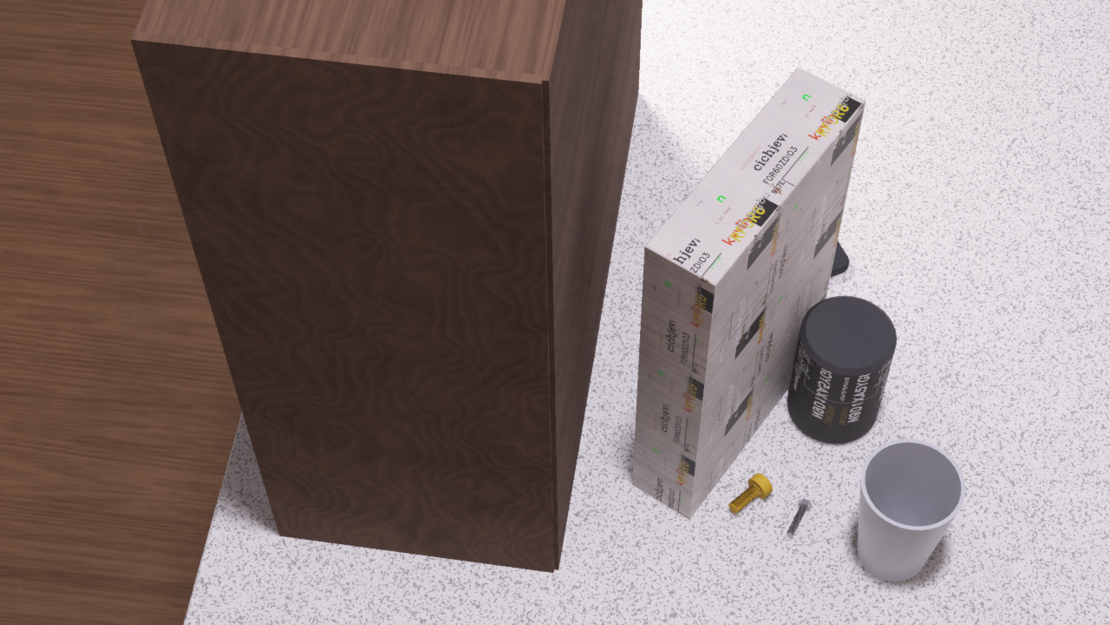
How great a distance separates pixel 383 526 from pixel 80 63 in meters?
1.43

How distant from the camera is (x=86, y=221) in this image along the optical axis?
7.829ft

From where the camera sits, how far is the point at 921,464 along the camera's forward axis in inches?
51.93

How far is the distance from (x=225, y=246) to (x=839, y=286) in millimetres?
629

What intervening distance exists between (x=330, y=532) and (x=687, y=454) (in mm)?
284

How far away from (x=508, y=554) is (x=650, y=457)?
0.430 feet

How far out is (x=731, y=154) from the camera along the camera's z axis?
1.19m

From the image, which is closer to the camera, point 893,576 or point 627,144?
point 893,576

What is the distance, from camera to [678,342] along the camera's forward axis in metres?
1.21

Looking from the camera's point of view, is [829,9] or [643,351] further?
[829,9]

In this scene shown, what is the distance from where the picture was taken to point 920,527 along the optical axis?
126.3 centimetres

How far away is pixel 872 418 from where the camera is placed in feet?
4.64

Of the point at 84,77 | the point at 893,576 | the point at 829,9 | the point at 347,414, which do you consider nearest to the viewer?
the point at 347,414

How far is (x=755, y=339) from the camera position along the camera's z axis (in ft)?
4.21

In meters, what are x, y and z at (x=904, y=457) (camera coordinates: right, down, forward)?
(0.260, 0.108, 1.317)

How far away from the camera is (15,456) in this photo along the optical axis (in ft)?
7.16

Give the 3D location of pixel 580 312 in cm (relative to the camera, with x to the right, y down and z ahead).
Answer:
(1.8, 0.0, 127.7)
